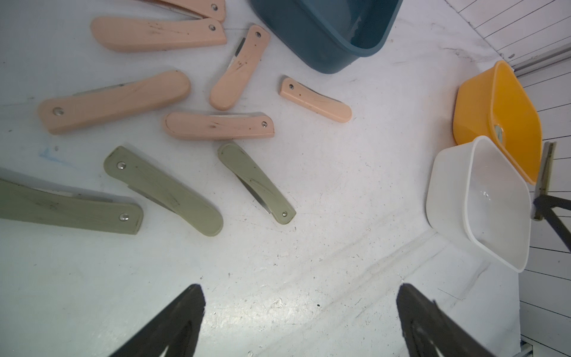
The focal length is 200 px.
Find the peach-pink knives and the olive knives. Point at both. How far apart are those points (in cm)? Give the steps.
Peach-pink knives: at (113, 101), depth ≈ 15.2 cm
Olive knives: at (164, 186), depth ≈ 16.4 cm
Difference in the image plane ≈ 6.8 cm
Depth difference = 16.4 − 15.2 = 1.2 cm
Total distance = √(difference in the image plane² + depth difference²) = √(6.8² + 1.2²) = 6.9 cm
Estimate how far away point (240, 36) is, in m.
0.21
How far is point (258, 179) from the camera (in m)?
0.20
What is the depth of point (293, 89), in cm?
22.4
